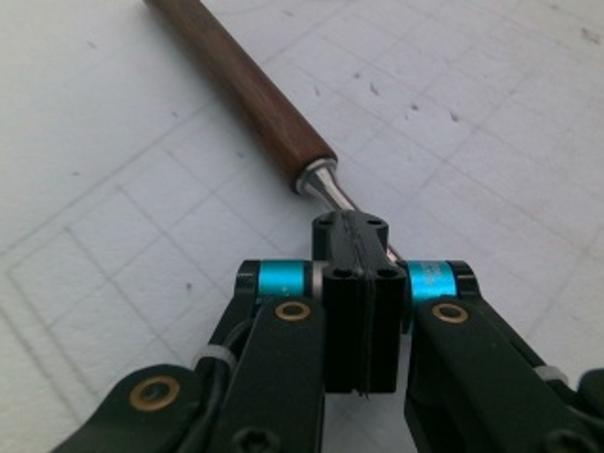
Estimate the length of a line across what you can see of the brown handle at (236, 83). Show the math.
Physical size: about 1.4 cm
Opposite edges: (225, 92), (257, 67)
Size in the image = sqrt((257 - 225)^2 + (92 - 67)^2) = 41 px
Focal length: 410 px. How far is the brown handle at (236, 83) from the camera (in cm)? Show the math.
Depth = focal length * physical size / size in the image = 410 * 1.4 / 41 = 14.0 cm
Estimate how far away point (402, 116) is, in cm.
14.3
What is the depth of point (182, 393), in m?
0.055
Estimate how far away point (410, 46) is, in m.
0.161
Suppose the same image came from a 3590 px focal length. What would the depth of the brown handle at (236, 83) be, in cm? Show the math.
Depth = focal length * physical size / size in the image = 3590 * 1.4 / 41 = 122.6 cm
